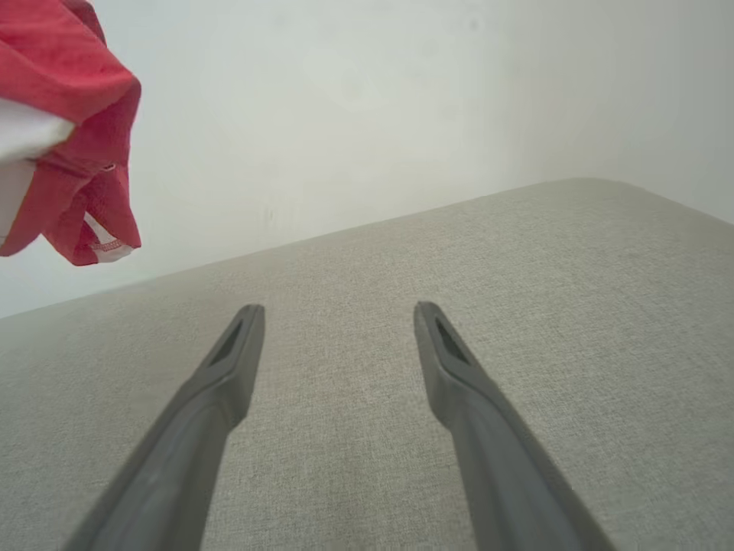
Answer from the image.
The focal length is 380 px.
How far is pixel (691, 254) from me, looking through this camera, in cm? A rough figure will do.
approx. 30 cm
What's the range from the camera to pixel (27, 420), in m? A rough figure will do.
approx. 0.27 m
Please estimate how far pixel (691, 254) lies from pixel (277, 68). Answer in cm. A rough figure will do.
approx. 55 cm
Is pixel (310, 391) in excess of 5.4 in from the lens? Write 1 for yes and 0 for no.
1
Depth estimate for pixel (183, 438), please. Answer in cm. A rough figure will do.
approx. 7 cm
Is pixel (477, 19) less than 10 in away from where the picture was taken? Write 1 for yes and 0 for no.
0
